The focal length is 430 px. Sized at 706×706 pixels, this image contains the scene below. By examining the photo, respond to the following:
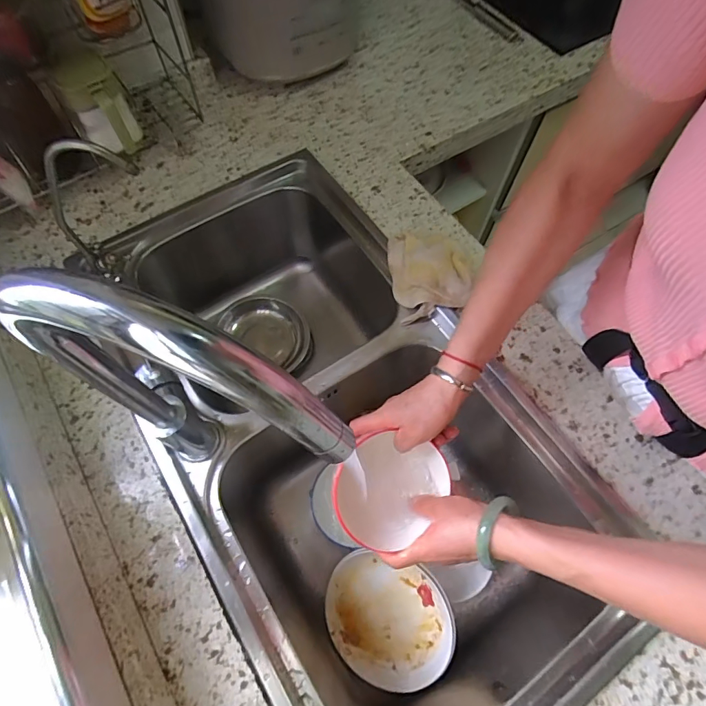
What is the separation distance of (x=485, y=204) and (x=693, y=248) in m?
0.883

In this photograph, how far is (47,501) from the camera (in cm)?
40.1

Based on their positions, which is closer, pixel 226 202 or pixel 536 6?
pixel 226 202

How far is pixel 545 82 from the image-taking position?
2.583ft

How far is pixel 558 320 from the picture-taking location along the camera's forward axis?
22.44 inches

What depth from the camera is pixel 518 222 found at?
0.387m

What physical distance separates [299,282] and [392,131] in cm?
30.0

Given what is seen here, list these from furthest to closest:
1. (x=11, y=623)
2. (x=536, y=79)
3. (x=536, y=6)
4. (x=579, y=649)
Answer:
1. (x=536, y=6)
2. (x=536, y=79)
3. (x=579, y=649)
4. (x=11, y=623)

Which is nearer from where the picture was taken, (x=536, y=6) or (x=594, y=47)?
(x=594, y=47)

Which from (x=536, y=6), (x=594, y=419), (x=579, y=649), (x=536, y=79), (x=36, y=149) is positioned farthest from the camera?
(x=536, y=6)

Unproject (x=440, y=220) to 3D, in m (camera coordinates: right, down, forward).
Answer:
(0.129, -0.197, 0.640)

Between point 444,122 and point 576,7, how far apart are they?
59.5 centimetres

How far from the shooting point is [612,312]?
0.448 metres

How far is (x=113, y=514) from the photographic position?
1.485 ft

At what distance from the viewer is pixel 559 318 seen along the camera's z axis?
56.5cm

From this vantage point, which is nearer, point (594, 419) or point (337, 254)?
point (594, 419)

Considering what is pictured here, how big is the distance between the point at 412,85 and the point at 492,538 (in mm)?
758

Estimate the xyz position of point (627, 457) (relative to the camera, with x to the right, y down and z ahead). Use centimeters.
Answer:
(31.1, 11.8, 49.4)

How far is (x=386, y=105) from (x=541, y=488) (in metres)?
0.683

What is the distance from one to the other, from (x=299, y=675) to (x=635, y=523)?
0.374 m

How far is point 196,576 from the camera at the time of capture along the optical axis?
42.9 centimetres

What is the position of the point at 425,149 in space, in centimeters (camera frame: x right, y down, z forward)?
(11.9, -33.5, 71.2)

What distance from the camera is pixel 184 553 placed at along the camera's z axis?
43.6cm
